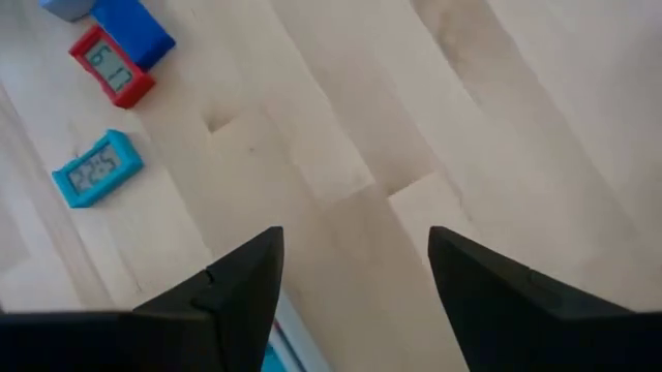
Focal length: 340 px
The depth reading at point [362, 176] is 25.8 cm.
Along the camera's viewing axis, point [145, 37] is 26.4 cm out.
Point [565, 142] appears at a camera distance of 24.5 cm.
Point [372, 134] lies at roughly 25.9 cm from the camera.
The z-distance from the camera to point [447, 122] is 25.4 cm.
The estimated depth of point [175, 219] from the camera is 27.2 cm.
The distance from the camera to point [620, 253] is 23.8 cm.
